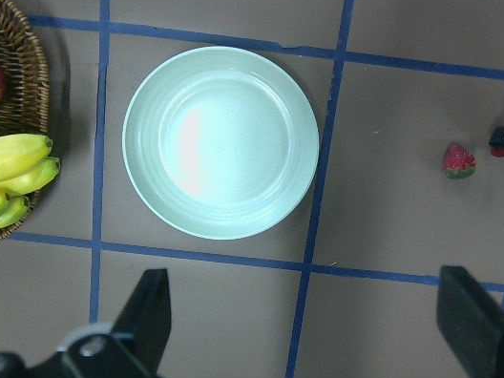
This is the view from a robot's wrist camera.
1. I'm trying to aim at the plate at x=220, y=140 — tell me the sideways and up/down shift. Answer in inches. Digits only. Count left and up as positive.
[+2.8, +0.1]
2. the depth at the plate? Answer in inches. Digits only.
18.2
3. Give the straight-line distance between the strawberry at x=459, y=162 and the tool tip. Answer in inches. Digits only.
13.7
